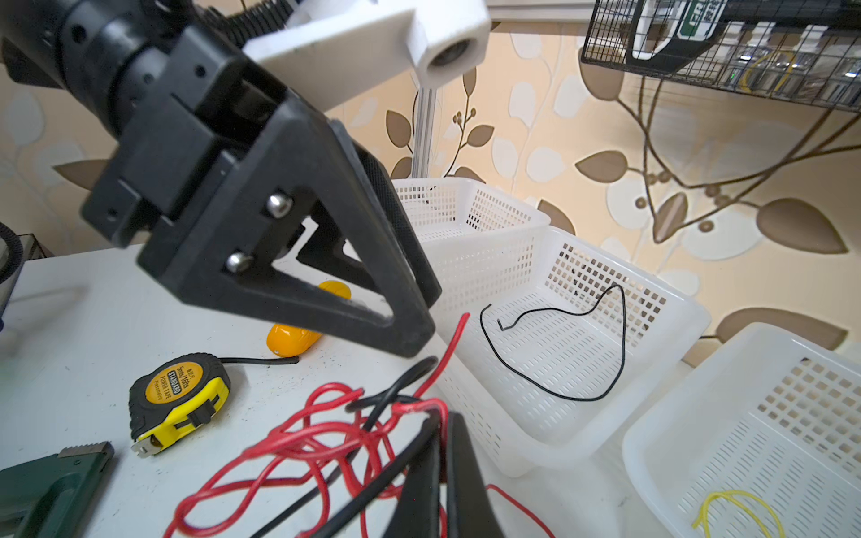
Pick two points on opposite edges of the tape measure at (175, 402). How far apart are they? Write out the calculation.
Actual size ≈ 6.5 cm
Opposite edges: (157, 369), (191, 431)
Size in pixels = √((191 − 157)² + (431 − 369)²) = 71 px
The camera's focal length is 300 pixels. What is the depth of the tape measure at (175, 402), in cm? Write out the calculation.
Depth = focal length × actual size ÷ size in pixels = 300 × 6.5 ÷ 71 = 27.5 cm
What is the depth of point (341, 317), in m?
0.103
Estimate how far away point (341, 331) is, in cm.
10.5
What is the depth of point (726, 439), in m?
0.341
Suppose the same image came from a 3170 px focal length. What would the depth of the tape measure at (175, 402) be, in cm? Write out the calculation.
Depth = focal length × actual size ÷ size in pixels = 3170 × 6.5 ÷ 71 = 290.2 cm
